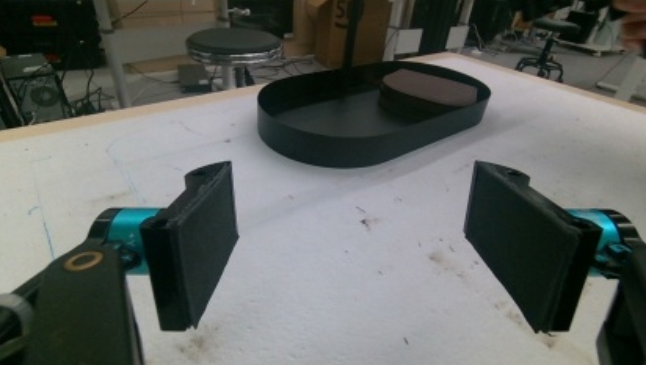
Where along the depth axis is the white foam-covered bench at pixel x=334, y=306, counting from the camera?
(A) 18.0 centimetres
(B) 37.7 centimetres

(A)

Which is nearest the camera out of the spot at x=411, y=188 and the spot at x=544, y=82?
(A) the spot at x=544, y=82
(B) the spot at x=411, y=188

(B)

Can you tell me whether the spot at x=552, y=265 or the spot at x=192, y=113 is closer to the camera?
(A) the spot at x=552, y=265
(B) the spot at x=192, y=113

(A)

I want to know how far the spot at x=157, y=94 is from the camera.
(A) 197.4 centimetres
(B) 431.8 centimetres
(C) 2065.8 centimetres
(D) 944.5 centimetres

(A)

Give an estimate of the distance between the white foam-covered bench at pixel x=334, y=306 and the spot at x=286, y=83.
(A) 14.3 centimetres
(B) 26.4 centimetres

(B)

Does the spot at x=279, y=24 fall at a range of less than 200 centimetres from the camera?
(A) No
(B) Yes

(A)

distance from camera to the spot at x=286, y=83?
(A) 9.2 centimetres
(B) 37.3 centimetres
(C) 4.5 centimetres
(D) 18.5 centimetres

(B)

